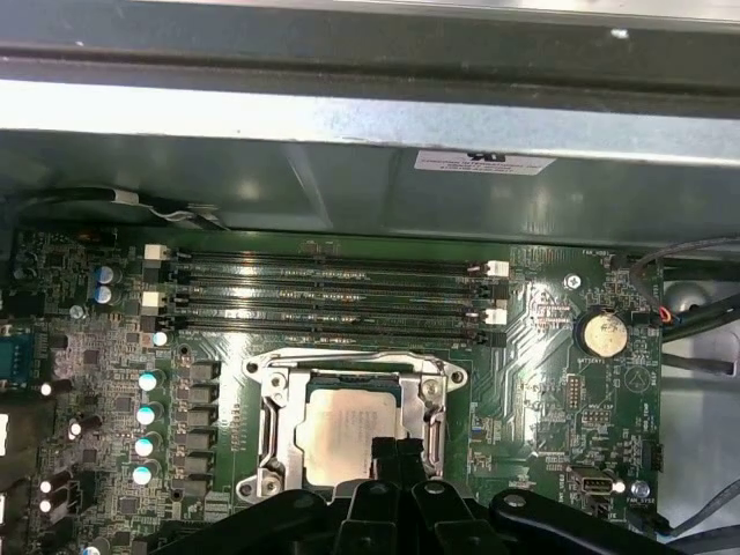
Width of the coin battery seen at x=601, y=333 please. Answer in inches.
Approximately 0.9 inches.
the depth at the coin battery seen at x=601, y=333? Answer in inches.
It's roughly 8.2 inches from the lens.
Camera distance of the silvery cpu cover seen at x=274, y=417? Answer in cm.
20.5 centimeters from the camera.
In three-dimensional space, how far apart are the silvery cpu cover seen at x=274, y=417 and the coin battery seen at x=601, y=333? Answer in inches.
That's roughly 6.0 inches.
